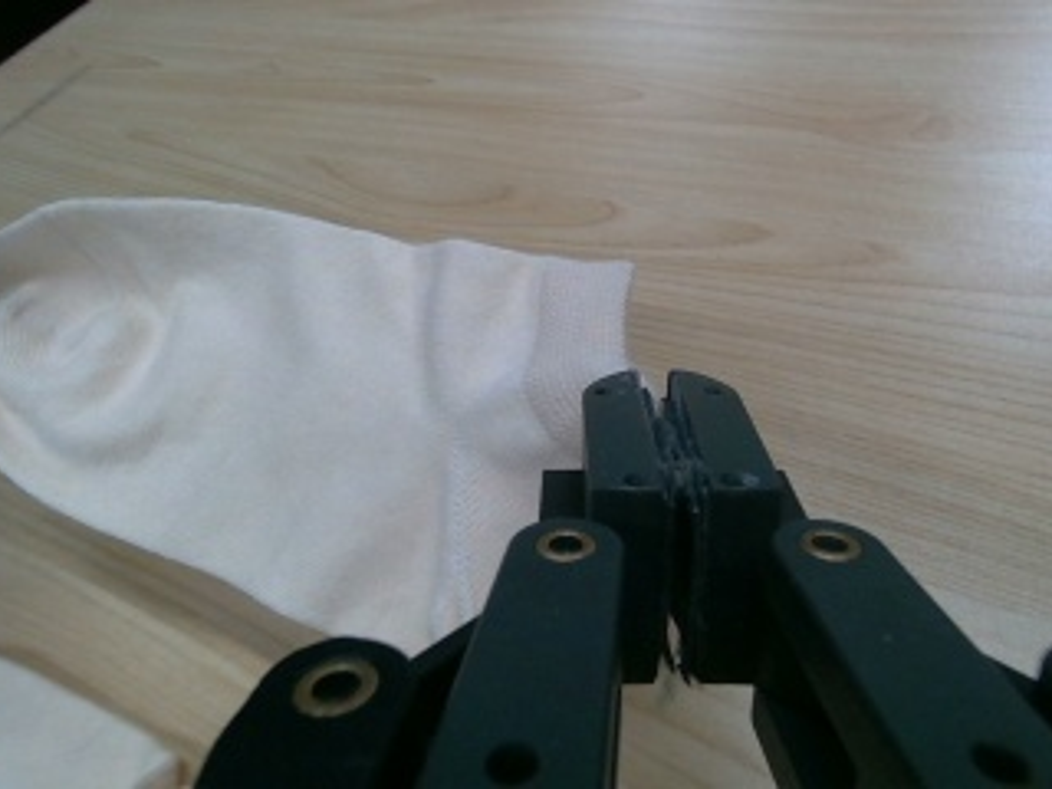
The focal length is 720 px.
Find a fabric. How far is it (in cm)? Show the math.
Location: (271, 386)
Endpoints: (244, 591), (300, 217)
Span in pixels = √((300 - 244)² + (591 - 217)²) = 378 px
Real span ≈ 9.1 cm
Depth = focal length · real span / span in pixels = 720 · 9.1 / 378 = 17.3 cm
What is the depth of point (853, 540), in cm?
7.3
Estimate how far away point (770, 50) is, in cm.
27.0
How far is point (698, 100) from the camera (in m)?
0.261
